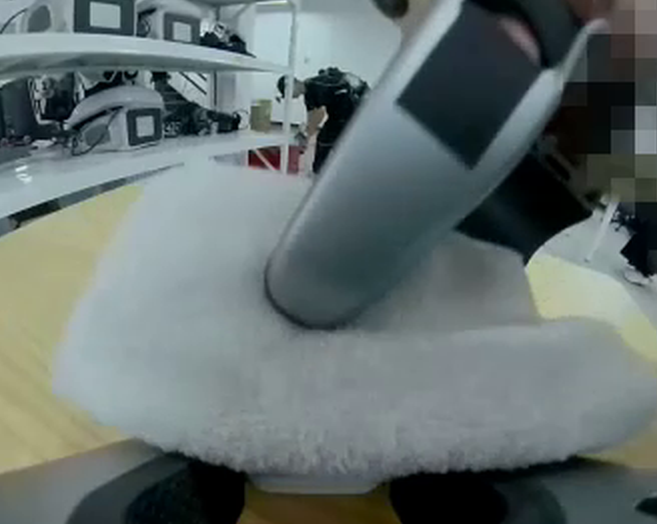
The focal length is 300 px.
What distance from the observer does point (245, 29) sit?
162.1 cm

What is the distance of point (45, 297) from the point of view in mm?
151

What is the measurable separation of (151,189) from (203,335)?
60mm

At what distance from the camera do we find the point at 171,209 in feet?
0.322

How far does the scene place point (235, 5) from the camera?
4.770 ft

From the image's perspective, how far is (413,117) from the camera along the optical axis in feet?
0.233

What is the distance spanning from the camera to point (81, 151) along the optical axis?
874 mm

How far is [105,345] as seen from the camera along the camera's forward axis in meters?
0.084

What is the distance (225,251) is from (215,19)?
224.1 centimetres

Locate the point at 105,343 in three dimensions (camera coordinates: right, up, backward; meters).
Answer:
(-0.075, -0.027, -0.084)

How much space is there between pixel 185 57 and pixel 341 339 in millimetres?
1200

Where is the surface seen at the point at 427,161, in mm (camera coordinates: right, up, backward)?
(25, 25, -72)

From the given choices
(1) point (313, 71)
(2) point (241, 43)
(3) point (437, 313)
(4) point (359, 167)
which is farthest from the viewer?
(1) point (313, 71)

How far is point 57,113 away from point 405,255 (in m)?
5.178

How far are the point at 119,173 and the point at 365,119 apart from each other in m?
1.027

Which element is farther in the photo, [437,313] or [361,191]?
[437,313]

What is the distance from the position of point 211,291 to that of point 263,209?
31 millimetres

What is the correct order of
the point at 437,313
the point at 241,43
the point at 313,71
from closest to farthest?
the point at 437,313 < the point at 241,43 < the point at 313,71

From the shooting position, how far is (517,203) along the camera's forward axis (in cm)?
11.8

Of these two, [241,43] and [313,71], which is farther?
[313,71]

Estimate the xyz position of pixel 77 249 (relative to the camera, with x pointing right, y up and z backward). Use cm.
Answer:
(-20.6, 1.3, -20.3)

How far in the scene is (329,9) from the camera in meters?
4.132
